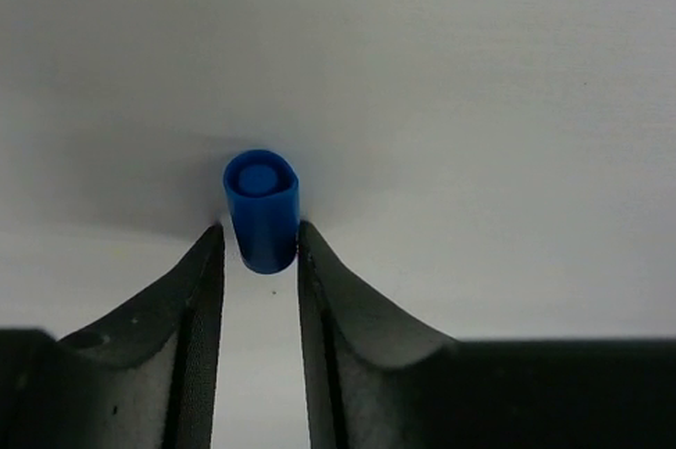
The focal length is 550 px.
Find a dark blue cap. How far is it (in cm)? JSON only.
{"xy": [260, 179], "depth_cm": 12.2}
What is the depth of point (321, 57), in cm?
10.4
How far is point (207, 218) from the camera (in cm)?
14.2
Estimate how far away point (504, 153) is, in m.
0.13
